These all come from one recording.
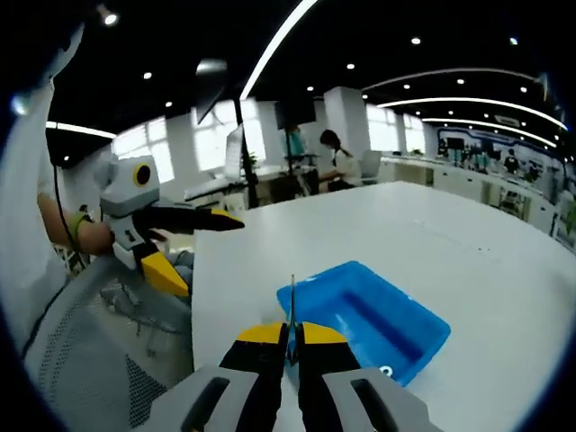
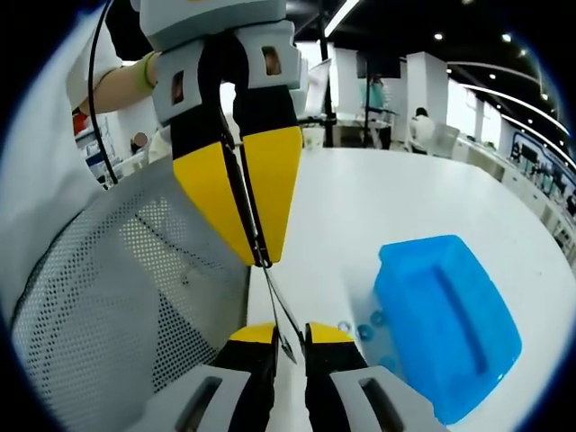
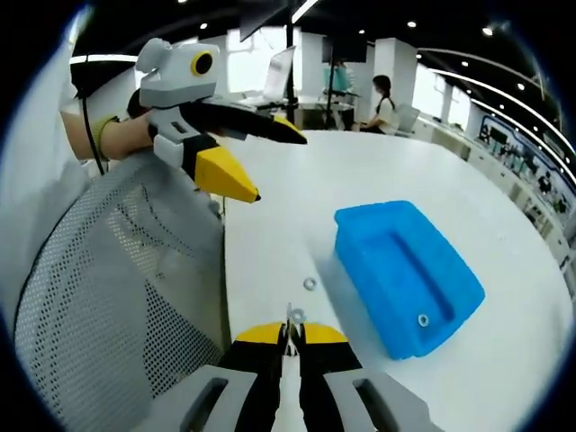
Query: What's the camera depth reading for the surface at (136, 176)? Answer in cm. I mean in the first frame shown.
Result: I'd say 15.3 cm.
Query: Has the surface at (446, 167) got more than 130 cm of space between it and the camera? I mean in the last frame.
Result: No
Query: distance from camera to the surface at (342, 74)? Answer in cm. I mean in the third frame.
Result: Approximately 126.4 cm.
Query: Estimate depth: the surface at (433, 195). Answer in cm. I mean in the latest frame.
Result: It's 34.8 cm away.
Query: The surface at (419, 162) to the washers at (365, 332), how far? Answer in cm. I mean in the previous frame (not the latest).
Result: approx 65.7 cm
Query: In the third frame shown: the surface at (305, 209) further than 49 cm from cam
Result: No
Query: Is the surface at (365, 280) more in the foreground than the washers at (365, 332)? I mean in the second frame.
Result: No
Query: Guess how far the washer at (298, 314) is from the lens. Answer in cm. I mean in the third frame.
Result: 17.1 cm from the camera.
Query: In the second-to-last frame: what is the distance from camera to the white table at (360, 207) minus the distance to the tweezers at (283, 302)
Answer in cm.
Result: 13.2 cm, approximately.
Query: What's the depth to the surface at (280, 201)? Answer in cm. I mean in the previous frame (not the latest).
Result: That's 6.1 cm.
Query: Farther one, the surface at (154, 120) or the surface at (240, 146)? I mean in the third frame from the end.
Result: The surface at (154, 120) is the more distant one.
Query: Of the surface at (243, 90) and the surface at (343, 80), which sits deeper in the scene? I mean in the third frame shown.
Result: That would be the surface at (243, 90).
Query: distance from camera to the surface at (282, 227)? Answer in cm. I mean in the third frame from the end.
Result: Close to 54.0 cm.
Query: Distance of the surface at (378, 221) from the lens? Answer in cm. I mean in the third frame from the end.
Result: 49.9 cm from the camera.
